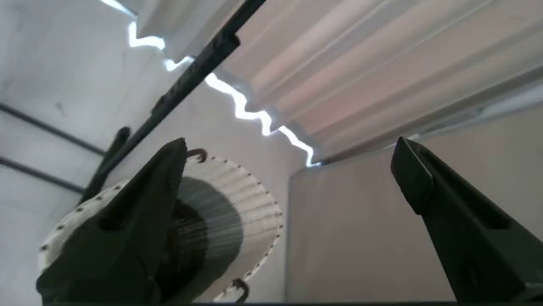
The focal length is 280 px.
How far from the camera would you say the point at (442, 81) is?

1.2 m.

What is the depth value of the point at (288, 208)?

1.5 m.

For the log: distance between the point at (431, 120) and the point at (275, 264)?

1.0 m.

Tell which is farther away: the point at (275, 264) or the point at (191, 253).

The point at (275, 264).

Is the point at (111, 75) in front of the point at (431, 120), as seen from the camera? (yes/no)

Yes.

